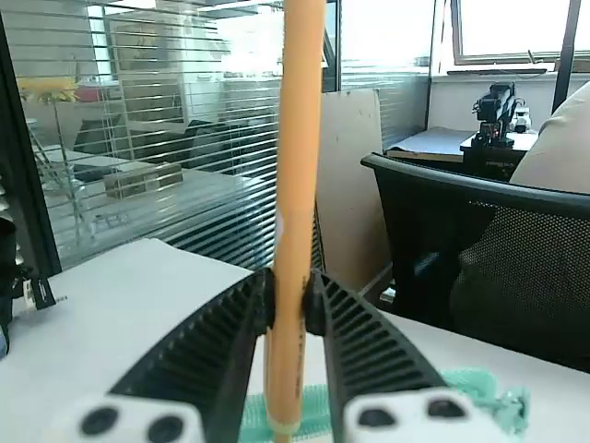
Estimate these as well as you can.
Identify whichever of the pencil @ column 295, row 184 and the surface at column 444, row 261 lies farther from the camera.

The surface at column 444, row 261.

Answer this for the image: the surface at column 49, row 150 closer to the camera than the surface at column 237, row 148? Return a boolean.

True

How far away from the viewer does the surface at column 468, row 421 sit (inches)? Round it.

About 3 inches.

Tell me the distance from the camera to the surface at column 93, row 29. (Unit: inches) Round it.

About 28 inches.

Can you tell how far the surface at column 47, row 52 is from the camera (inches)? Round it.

About 26 inches.

